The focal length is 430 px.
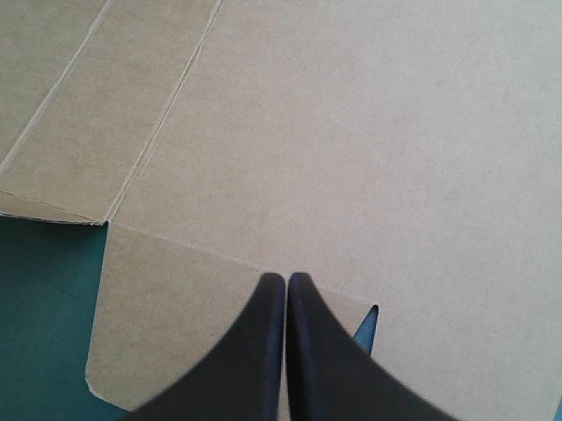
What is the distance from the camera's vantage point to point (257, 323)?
9.0 cm

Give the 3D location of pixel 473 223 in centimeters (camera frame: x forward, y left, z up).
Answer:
(26.5, -11.8, -2.0)

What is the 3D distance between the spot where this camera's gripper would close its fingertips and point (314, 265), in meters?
0.144

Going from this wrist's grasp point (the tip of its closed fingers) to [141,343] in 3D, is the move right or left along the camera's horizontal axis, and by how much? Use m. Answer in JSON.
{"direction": "left", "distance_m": 0.082}

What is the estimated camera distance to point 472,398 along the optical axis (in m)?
0.229

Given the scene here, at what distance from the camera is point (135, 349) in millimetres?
255

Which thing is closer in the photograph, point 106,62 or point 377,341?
point 377,341

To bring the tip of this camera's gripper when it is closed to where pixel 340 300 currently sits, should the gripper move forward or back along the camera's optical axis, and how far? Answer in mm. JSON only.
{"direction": "forward", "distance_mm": 132}

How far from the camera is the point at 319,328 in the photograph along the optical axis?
0.290 feet

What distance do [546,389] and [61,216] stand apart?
0.986 feet

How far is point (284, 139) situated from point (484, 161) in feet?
0.428

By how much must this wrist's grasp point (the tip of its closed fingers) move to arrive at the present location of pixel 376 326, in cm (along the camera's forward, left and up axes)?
(12.4, -5.3, -4.5)

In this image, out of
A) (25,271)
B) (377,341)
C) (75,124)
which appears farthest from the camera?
(75,124)

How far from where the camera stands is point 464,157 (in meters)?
0.283

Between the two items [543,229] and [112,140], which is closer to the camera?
[543,229]

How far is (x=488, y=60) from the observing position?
310 millimetres

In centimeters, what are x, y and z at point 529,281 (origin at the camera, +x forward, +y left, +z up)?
(25.0, -14.2, -5.2)

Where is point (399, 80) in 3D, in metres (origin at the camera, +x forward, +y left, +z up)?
(0.311, -0.085, 0.078)

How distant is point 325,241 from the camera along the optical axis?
26.9 centimetres

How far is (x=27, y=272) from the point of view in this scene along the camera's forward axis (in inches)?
10.99

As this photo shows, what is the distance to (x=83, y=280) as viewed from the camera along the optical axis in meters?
0.274

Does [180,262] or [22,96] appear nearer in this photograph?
[180,262]

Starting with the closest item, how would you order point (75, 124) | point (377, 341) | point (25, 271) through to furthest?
point (377, 341) < point (25, 271) < point (75, 124)

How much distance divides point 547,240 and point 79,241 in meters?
0.289

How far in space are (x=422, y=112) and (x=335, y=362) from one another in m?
0.253

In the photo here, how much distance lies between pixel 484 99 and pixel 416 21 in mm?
82
